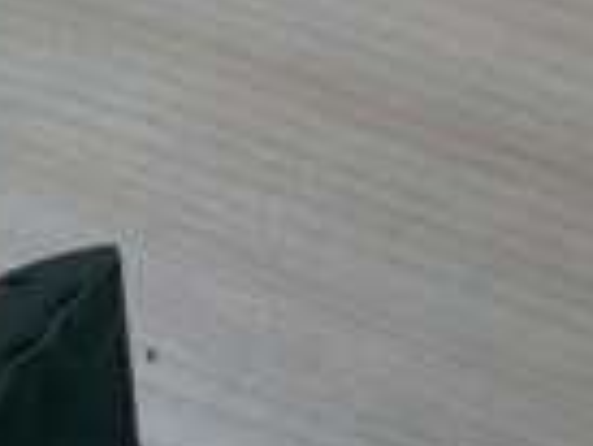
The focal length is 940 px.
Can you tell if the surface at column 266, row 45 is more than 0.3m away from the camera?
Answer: no
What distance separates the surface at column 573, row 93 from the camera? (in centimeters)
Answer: 17cm
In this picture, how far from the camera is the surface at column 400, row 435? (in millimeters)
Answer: 137mm
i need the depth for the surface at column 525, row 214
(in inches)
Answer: 6in
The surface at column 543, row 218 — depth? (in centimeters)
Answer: 16cm
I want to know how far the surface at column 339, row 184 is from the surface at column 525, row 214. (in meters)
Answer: 0.03m
